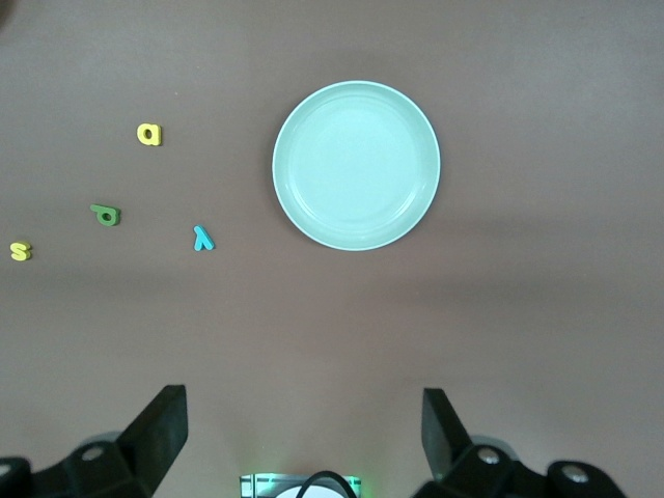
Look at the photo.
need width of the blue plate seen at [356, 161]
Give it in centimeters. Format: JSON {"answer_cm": 19.7}
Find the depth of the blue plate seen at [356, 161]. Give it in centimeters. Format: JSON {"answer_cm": 49.2}
